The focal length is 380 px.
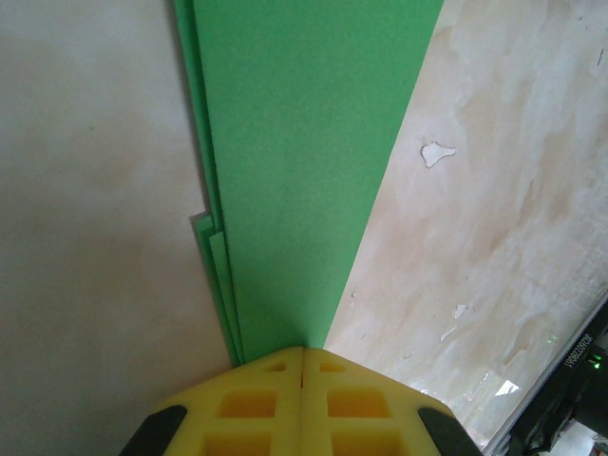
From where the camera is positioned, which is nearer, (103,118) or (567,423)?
(103,118)

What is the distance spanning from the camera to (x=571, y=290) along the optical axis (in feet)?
0.807

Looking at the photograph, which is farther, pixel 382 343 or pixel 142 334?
pixel 382 343

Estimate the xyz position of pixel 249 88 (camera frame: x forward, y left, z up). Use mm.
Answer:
(61, 8, 23)

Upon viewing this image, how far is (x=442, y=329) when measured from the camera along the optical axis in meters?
0.140

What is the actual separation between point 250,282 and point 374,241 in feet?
0.128

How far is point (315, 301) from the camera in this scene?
0.088 meters

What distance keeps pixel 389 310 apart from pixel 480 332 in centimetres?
7.9

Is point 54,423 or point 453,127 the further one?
point 453,127

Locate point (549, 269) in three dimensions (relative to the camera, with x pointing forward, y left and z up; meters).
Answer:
(0.201, -0.137, -0.021)

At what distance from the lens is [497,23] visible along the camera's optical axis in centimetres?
10.1

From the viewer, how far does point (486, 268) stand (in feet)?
0.486

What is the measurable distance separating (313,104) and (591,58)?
145 millimetres

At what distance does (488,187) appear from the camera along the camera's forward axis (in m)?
0.128

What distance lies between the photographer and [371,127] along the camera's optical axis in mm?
81

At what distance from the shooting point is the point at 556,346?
26.9 cm

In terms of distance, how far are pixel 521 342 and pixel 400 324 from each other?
136mm
